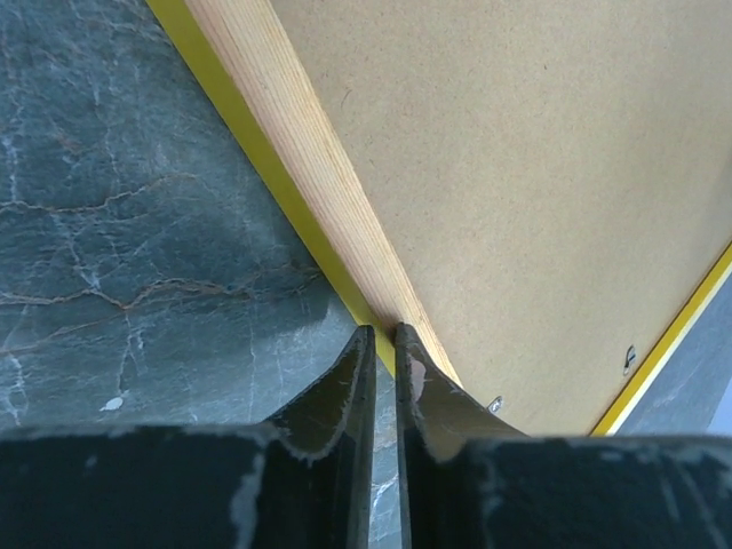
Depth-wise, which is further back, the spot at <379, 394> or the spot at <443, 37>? I think the spot at <379, 394>.
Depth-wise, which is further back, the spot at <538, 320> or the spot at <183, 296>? I think the spot at <538, 320>.
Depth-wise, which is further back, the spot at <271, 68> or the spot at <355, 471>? I think the spot at <271, 68>.
